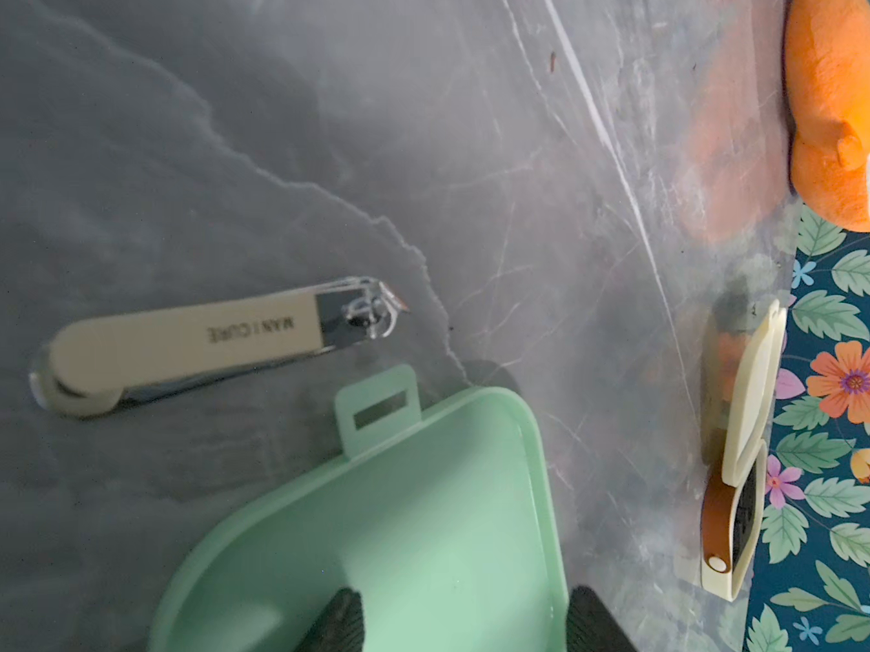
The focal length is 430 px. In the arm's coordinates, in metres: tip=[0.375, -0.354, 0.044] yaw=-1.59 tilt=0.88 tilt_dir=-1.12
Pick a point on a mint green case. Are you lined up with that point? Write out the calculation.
Mint green case: at (422, 518)
Going straight down, the gripper lands at: (402, 565)
Offset right in the image ≈ 0.007 m
Offset up in the image ≈ 0.010 m
Image right, in the arm's axes = (cos(yaw), sin(yaw)) = (cos(-1.59), sin(-1.59)) = (-0.019, -1.000)
Image up, in the arm's axes = (-sin(yaw), cos(yaw)) = (1.000, -0.019)
Move = offset right * image right + offset up * image up = 0.007 * (-0.019, -1.000) + 0.010 * (1.000, -0.019) = (0.010, -0.007) m
Target = tip + move = (0.375, -0.354) + (0.010, -0.007) = (0.385, -0.361) m
Length of the move = sqrt(0.010^2 + (-0.007)^2) = 0.012 m
Lined up (within 0.02 m)? 0.012 < 0.02, so yes
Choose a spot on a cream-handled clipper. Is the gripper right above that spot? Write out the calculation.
Cream-handled clipper: at (137, 357)
Going straight down, the gripper lands at: (402, 565)
Offset right in the image ≈ -0.050 m
Offset up in the image ≈ 0.055 m
Image right, in the arm's axes = (cos(yaw), sin(yaw)) = (cos(-1.59), sin(-1.59)) = (-0.019, -1.000)
Image up, in the arm's axes = (-sin(yaw), cos(yaw)) = (1.000, -0.019)
Move = offset right * image right + offset up * image up = -0.050 * (-0.019, -1.000) + 0.055 * (1.000, -0.019) = (0.056, 0.049) m
Target = tip + move = (0.375, -0.354) + (0.056, 0.049) = (0.431, -0.305) m
Length of the move = sqrt(0.056^2 + 0.049^2) = 0.074 m
Lined up (within 0.02 m)? 0.074 >= 0.02, so no
